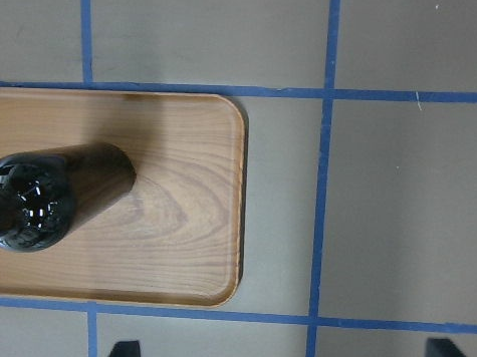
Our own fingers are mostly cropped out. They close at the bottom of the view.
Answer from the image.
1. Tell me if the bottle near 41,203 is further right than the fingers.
No.
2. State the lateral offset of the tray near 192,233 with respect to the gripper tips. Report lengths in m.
Estimate: 0.07 metres to the left.
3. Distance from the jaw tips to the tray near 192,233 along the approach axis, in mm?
Estimated 325 millimetres.
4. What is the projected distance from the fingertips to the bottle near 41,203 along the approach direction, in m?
0.16 metres or so.
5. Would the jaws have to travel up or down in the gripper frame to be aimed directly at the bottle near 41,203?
It's up.
